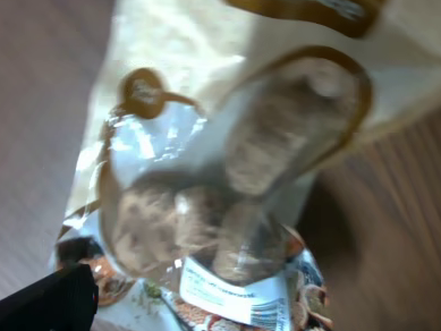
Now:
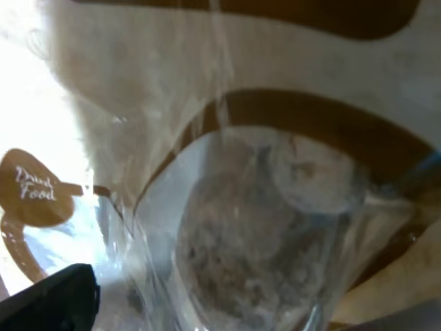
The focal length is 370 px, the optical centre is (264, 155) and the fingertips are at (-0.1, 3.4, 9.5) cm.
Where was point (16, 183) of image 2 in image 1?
[131, 89]
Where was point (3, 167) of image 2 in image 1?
[130, 77]
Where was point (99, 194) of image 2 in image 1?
[186, 103]
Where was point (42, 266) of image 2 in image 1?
[114, 148]
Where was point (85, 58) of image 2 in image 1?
[219, 29]
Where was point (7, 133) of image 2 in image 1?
[145, 57]
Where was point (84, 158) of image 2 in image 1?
[187, 80]
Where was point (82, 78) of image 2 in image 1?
[212, 38]
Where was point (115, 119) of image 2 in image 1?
[220, 60]
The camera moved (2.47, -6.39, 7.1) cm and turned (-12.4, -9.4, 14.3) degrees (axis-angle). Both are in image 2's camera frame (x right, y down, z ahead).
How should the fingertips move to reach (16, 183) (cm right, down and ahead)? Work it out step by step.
Match in image 1: (131, 89)
Lens distortion: small
With the camera's turn undone = (131, 89) rotated by (12.4, 9.4, -14.3) degrees = (169, 37)
Parallax in x = 169 − 16 = 153 px
Pixels from centre = 169 − 264 = -95 px
Depth = (focal length × move right − pixels from centre × move ahead) ÷ parallax = (370 × 2.47 − (-95) × 7.1) ÷ 153 = (913.9 − (-674.5)) ÷ 153 = 1588.4 ÷ 153 = 10.4 cm
Right of the camera = (x − centre x) × depth ÷ focal length = (16 − 264) × 10.4 ÷ 370 = -7.0 cm
Down from the camera = (y − centre y) × depth ÷ focal length = (183 − 155) × 10.4 ÷ 370 = 0.8 cm
Offset = (right, down, depth) − fingertips = (-7.0, 0.8, 10.4) − (-0.1, 3.4, 9.5) = (-6.9, -2.6, 0.9) cm
Between the fingers? no
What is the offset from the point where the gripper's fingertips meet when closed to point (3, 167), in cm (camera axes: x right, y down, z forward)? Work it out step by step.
Match in image 1: (130, 77)
Lens distortion: small
With the camera's turn undone = (130, 77) rotated by (12.4, 9.4, -14.3) degrees = (164, 25)
Parallax in x = 164 − 3 = 161 px
Pixels from centre = 164 − 264 = -100 px
Depth = (focal length × move right − pixels from centre × move ahead) ÷ parallax = (370 × 2.47 − (-100) × 7.1) ÷ 161 = (913.9 − (-710)) ÷ 161 = 1623.9 ÷ 161 = 10.1 cm
Right of the camera = (x − centre x) × depth ÷ focal length = (3 − 264) × 10.1 ÷ 370 = -7.1 cm
Down from the camera = (y − centre y) × depth ÷ focal length = (167 − 155) × 10.1 ÷ 370 = 0.3 cm
Offset = (right, down, depth) − fingertips = (-7.1, 0.3, 10.1) − (-0.1, 3.4, 9.5) = (-7.0, -3.1, 0.6) cm
Between the fingers? no
